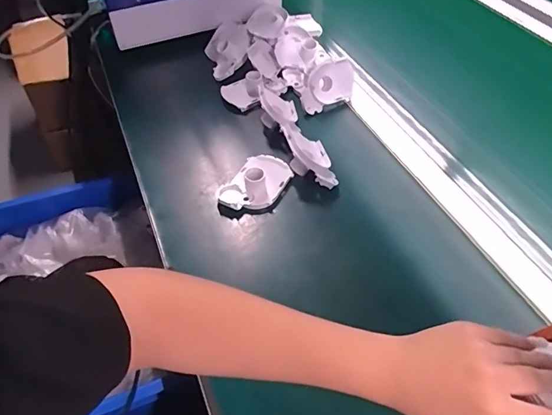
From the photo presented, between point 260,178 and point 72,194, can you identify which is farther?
point 72,194

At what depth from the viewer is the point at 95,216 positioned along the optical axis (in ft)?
2.51

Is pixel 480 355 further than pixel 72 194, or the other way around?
pixel 72 194

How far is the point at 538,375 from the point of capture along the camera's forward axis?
1.080 ft

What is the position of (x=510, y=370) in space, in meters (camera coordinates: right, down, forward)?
(0.163, 0.112, 0.315)

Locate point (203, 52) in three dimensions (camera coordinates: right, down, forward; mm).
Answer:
(-131, -279, 757)

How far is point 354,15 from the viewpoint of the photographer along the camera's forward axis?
146.5cm

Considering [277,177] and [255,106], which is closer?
[277,177]

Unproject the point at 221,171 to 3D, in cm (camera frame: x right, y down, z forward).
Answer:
(-7.6, -5.1, 59.6)

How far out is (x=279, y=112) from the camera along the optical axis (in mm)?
645

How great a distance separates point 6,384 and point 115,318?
0.07 metres

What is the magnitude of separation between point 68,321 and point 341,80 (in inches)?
21.01

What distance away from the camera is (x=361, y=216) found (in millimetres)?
564

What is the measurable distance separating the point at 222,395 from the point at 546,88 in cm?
138.3

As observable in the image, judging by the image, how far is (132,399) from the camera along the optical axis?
1.817 ft

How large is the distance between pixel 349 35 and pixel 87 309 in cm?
146.6

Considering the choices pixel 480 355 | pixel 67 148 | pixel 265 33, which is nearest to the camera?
pixel 480 355

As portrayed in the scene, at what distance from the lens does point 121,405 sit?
21.77 inches

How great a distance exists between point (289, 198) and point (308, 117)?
162 millimetres

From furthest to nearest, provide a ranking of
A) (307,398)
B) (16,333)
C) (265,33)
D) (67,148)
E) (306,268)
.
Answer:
(67,148) > (265,33) > (306,268) > (307,398) > (16,333)

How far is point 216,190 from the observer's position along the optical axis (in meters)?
0.57

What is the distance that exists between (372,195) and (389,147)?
10.9 cm

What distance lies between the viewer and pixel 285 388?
39.8cm
